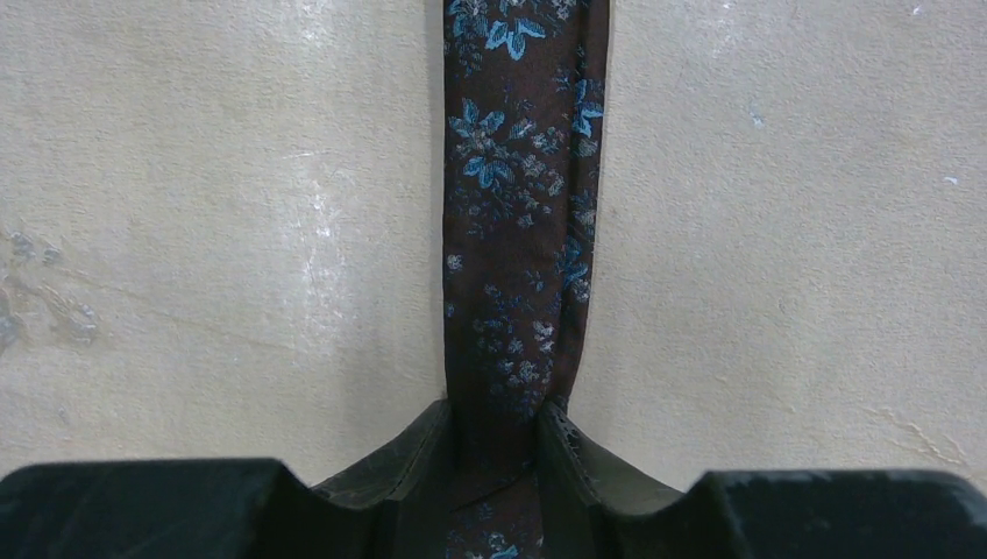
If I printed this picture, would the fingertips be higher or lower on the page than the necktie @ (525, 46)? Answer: lower
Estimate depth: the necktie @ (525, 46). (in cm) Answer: 11.7 cm
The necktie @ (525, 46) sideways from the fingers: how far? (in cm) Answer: right 0.8 cm
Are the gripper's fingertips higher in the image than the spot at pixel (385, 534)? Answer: yes
